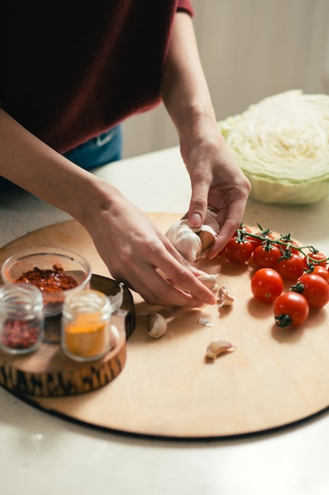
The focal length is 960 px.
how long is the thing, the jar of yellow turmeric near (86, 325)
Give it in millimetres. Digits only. 57
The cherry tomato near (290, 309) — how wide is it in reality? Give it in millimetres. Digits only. 32
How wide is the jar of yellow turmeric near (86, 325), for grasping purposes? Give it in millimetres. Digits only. 38
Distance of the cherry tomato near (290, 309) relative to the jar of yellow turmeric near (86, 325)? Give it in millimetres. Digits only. 204
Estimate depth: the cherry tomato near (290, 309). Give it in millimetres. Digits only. 870
